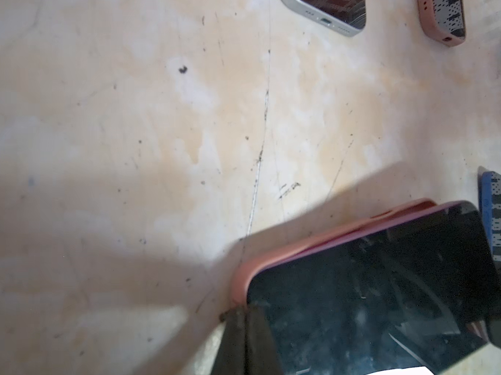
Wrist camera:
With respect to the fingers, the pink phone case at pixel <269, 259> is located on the right.
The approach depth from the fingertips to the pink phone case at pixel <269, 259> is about 0.022 m.
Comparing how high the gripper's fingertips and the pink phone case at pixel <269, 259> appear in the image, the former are lower.
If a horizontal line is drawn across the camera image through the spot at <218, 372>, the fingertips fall above it.
